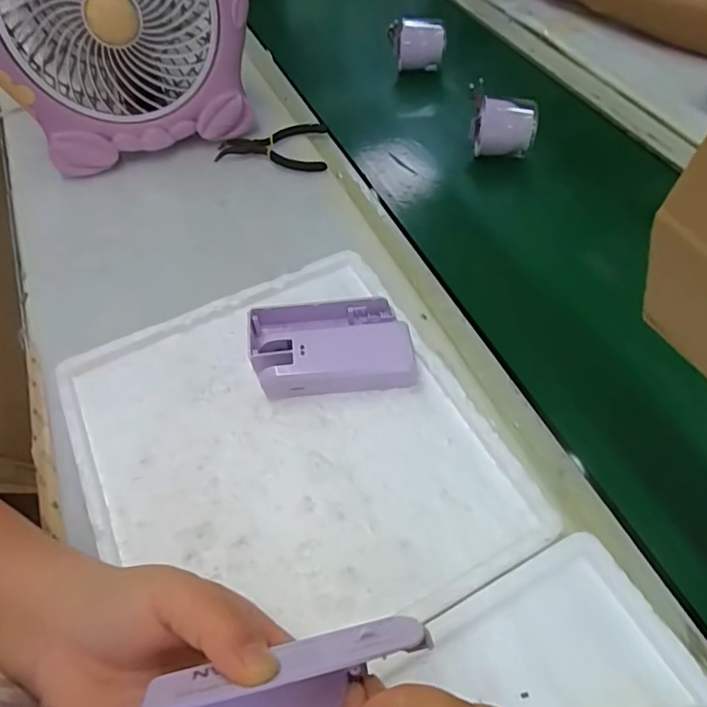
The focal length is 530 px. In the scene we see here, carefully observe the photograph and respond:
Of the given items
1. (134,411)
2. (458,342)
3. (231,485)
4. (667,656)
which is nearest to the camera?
(667,656)

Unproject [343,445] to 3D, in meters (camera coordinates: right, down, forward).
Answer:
(-0.007, 0.063, 0.359)

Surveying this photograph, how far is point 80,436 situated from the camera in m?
0.36

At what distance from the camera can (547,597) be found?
0.30 meters

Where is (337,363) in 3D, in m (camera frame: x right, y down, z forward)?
(-0.011, 0.007, 0.367)

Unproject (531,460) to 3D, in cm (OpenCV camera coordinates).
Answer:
(12.3, 7.4, 36.5)

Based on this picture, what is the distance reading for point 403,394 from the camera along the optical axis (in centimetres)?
38.1

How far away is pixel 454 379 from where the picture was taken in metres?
0.38

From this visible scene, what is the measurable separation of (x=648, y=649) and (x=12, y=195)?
0.64 metres

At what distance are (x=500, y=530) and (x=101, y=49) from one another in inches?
21.01

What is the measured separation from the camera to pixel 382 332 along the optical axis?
38.1cm

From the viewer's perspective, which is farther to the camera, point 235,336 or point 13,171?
point 13,171

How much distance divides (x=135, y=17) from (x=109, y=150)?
0.417 feet

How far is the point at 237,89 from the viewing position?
0.56 m

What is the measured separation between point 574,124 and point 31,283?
0.63 metres

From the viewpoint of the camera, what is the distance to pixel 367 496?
0.34m

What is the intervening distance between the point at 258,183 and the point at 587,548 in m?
0.44

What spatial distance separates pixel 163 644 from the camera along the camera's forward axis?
0.698 feet

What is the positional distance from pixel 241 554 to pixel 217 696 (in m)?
0.14

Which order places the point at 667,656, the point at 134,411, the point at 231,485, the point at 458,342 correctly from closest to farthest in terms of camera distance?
the point at 667,656
the point at 231,485
the point at 134,411
the point at 458,342

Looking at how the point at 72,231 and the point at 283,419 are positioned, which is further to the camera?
the point at 72,231

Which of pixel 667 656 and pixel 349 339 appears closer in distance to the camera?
pixel 667 656

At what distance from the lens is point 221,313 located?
1.391ft
